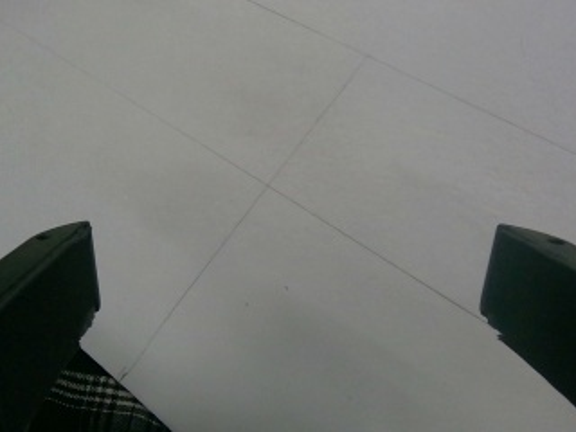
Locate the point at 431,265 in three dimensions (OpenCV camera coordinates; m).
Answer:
(0.062, 0.022, 0.178)

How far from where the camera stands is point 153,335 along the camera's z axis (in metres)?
0.17

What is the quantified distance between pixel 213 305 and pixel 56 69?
16.8 centimetres

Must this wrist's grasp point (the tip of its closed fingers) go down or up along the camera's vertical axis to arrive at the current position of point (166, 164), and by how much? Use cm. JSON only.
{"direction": "up", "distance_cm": 3.3}

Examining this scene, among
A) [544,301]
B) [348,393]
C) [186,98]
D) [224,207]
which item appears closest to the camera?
[544,301]

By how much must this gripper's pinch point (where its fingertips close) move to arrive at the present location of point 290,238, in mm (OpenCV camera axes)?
(3, 4, 70)

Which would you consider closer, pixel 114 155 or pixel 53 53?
pixel 114 155

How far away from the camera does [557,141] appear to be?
7.81 inches

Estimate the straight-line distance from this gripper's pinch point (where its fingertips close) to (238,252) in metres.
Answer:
0.07

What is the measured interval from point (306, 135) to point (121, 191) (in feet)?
0.32

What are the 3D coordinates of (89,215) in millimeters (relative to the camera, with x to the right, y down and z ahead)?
(-99, 0, 186)

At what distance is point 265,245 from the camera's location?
18.1 cm

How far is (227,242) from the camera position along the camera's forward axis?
0.18m

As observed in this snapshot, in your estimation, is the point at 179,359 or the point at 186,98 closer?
the point at 179,359

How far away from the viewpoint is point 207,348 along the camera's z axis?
0.17 m

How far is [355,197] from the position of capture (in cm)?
18.9

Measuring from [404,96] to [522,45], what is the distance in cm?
7.1

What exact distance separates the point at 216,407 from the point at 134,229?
3.50 inches

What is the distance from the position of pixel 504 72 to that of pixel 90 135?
220 mm

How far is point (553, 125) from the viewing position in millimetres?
201

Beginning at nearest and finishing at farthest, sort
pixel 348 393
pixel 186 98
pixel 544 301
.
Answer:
pixel 544 301 → pixel 348 393 → pixel 186 98

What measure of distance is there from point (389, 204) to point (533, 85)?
0.10 m

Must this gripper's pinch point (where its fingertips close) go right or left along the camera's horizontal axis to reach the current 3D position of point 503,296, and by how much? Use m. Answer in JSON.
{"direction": "right", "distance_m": 0.048}

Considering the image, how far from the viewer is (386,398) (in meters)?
0.16

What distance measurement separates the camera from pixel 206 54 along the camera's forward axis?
0.22m

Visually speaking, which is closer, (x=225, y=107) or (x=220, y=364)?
(x=220, y=364)

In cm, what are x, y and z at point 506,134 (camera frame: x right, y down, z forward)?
(10.5, -4.0, 20.0)
